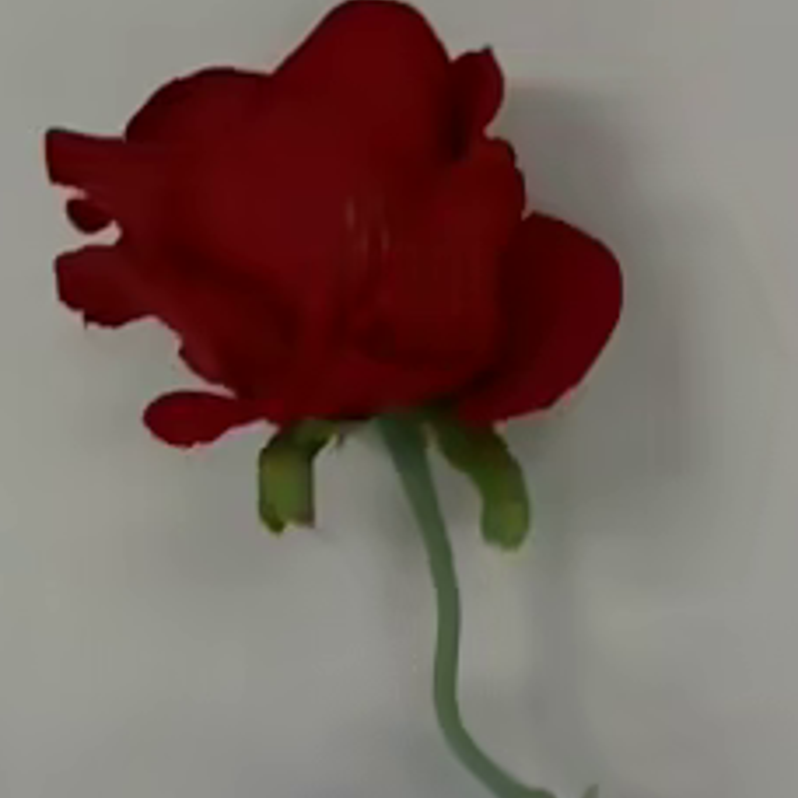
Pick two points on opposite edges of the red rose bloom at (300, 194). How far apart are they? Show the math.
Real size ≈ 5.8 cm
Endpoints: (246, 71), (396, 410)
Size in the image = sqrt((396 - 246)^2 + (410 - 71)^2) = 371 px
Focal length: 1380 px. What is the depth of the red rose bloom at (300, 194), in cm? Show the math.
Distance from the camera = focal length * real size / size in the image = 1380 * 5.8 / 371 = 21.6 cm
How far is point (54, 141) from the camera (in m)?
0.23
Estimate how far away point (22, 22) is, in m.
0.30
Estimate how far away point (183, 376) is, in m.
0.30
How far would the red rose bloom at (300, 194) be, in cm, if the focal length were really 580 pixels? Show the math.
Distance from the camera = focal length * real size / size in the image = 580 * 5.8 / 371 = 9.1 cm
